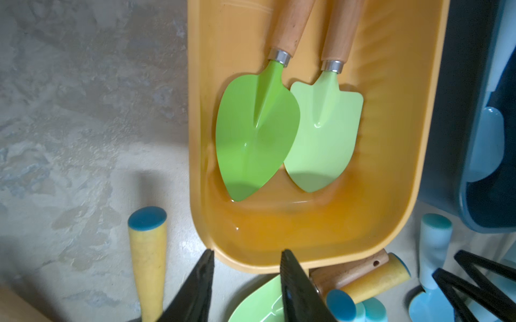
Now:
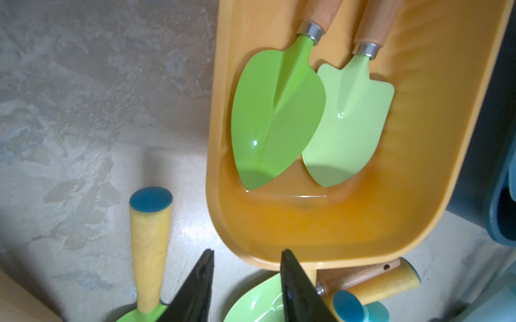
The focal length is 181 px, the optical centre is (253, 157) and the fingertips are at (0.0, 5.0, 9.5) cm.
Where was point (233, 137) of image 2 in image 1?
[218, 155]
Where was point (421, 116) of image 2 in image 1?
[387, 121]
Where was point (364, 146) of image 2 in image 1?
[342, 151]
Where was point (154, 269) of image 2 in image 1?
[155, 282]
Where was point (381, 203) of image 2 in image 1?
[361, 203]
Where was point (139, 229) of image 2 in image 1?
[137, 246]
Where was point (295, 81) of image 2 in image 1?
[271, 100]
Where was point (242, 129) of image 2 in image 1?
[226, 147]
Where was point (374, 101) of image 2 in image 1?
[346, 110]
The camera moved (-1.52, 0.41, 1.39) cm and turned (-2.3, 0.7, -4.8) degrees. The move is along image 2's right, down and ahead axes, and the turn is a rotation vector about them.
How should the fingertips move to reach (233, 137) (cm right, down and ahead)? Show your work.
In image 1: (218, 155)
Lens distortion: small
With the camera's turn undone = (218, 155) rotated by (2.3, -0.7, 4.8) degrees = (216, 145)
Parallax in x = 216 − 233 = -17 px
Pixels from centre = 216 − 253 = -37 px
Depth = (focal length × move right − pixels from centre × move ahead) ÷ parallax = (181 × (-1.52) − (-37) × 1.39) ÷ (-17) = (-275.12 − (-51.43)) ÷ (-17) = -223.69 ÷ (-17) = 13.2 cm
Right of the camera = (x − centre x) × depth ÷ focal length = (233 − 253) × 13.2 ÷ 181 = -1.5 cm
Down from the camera = (y − centre y) × depth ÷ focal length = (137 − 157) × 13.2 ÷ 181 = -1.5 cm
Offset = (right, down, depth) − fingertips = (-1.5, -1.5, 13.2) − (0.0, 5.0, 9.5) = (-1.5, -6.5, 3.7) cm
If I closed now, would that point be between the fingertips? no
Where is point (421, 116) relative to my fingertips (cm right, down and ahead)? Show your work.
In image 1: (387, 121)
Lens distortion: small
With the camera's turn undone = (387, 121) rotated by (2.3, -0.7, 4.8) degrees = (387, 125)
Parallax in x = 387 − 421 = -34 px
Pixels from centre = 387 − 253 = 134 px
Depth = (focal length × move right − pixels from centre × move ahead) ÷ parallax = (181 × (-1.52) − 134 × 1.39) ÷ (-34) = (-275.12 − 186.26) ÷ (-34) = -461.38 ÷ (-34) = 13.6 cm
Right of the camera ≈ 12.7 cm
Down from the camera ≈ -2.9 cm
Offset = (right, down, depth) − fingertips = (12.7, -2.9, 13.6) − (0.0, 5.0, 9.5) = (12.7, -7.9, 4.1) cm
If I closed now, would that point be between the fingertips? no
